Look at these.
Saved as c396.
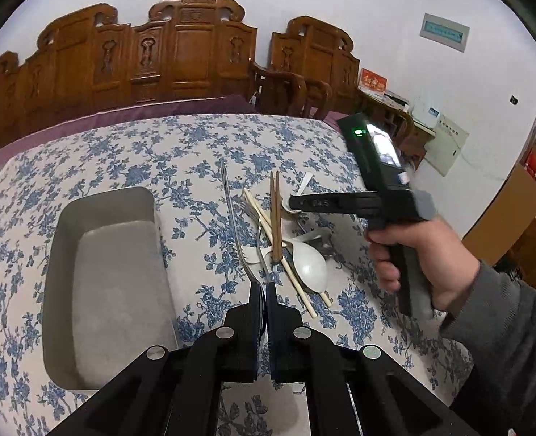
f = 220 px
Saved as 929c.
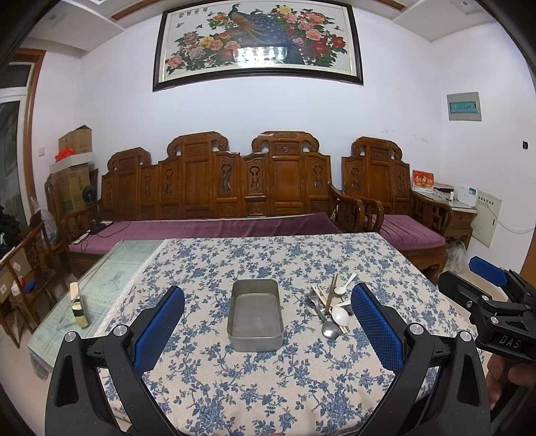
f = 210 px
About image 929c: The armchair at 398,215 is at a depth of 1.533 metres.
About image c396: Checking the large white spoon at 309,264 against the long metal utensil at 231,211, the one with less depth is the large white spoon.
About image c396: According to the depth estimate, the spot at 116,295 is 0.180 metres from the camera.
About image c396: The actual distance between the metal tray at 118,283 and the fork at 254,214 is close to 0.195 metres.
